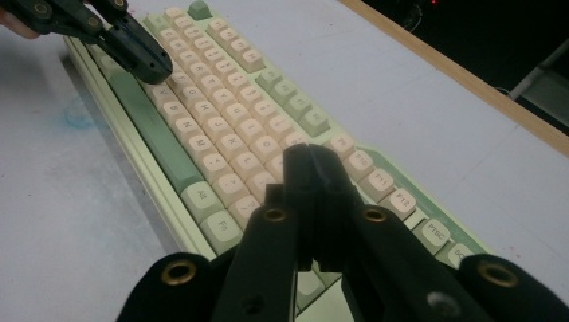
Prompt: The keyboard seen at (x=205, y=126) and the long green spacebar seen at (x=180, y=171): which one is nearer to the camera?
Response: long green spacebar

